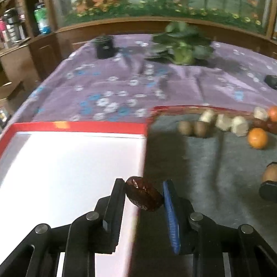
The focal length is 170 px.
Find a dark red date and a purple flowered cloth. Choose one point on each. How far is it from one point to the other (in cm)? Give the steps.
Dark red date: pixel (142, 197), depth: about 11.2 cm
Purple flowered cloth: pixel (145, 85), depth: about 34.5 cm
Offset across the image: about 16.1 cm
Depth offset = 34.5 - 11.2 = 23.3 cm
Distance = sqrt(offset across the image^2 + depth offset^2) = sqrt(16.1^2 + 23.3^2) = 28.3 cm
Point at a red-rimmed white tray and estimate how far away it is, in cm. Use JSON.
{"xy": [78, 128], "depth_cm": 24.5}
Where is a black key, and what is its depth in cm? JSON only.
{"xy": [275, 82], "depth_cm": 34.3}
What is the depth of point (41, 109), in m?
0.32
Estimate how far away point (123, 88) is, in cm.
34.2
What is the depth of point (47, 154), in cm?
23.2
